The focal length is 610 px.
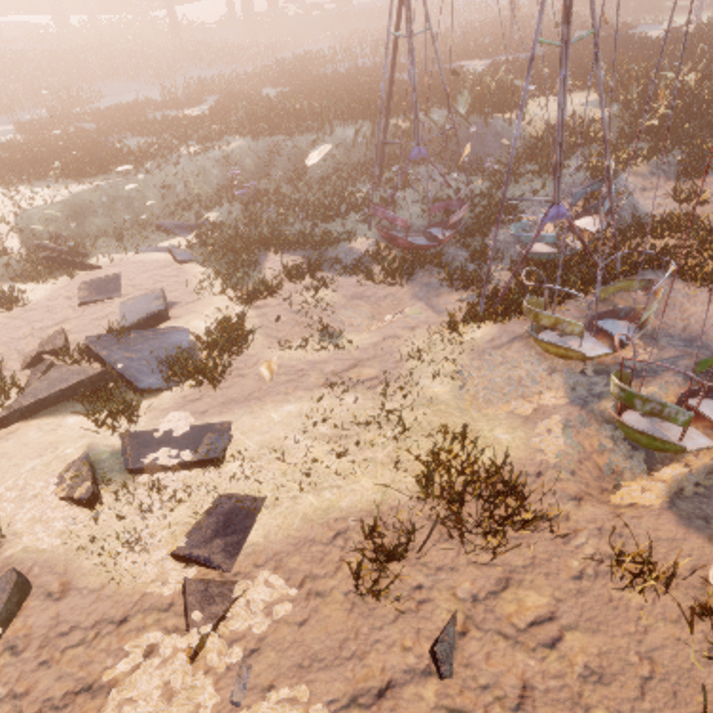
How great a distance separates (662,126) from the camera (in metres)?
19.6

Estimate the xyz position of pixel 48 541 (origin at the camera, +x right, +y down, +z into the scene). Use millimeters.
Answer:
(-3750, 2285, 7440)

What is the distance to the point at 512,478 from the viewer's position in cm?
732

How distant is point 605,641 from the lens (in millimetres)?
5243

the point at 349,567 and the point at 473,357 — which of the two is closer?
the point at 349,567

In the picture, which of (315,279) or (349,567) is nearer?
(349,567)

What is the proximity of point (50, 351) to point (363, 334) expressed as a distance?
6.02 m

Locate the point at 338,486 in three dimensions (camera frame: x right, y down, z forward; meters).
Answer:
(-0.22, 1.68, 7.63)

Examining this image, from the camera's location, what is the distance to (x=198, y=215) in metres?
19.3

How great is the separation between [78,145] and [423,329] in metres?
21.1

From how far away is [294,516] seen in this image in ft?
23.8

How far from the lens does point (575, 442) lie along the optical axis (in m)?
7.94

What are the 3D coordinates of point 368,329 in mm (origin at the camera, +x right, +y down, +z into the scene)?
(265, -490, 11925)

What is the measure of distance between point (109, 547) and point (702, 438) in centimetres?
747

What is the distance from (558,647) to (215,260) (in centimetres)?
1214

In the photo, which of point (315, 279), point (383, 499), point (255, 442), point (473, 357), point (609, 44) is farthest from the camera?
point (609, 44)

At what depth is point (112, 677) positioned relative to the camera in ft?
18.6

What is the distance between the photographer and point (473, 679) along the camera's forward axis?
5116 mm

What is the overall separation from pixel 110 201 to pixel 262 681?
16887mm

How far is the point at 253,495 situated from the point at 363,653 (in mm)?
2729

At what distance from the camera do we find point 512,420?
8.75 meters

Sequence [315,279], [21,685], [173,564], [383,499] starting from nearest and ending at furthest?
[21,685], [173,564], [383,499], [315,279]
